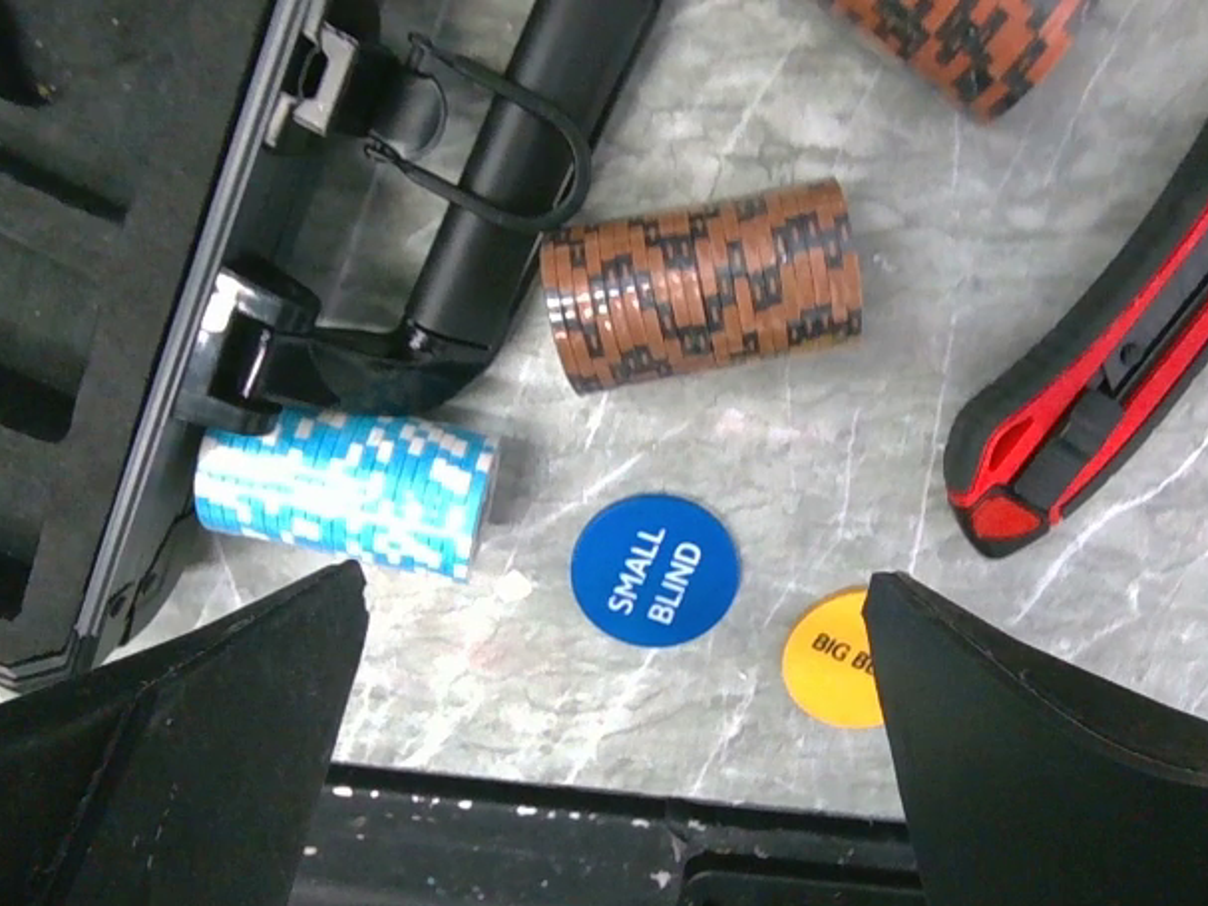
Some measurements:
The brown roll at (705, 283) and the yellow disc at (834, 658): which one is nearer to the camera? The brown roll.
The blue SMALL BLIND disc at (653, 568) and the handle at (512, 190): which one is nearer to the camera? The handle.
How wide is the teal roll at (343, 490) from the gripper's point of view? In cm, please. About 3.5 cm.
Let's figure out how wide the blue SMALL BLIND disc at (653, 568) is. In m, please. About 0.050 m.
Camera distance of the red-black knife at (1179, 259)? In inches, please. About 8.1 in.
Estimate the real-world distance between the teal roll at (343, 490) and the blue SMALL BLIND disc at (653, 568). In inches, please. About 3.6 in.
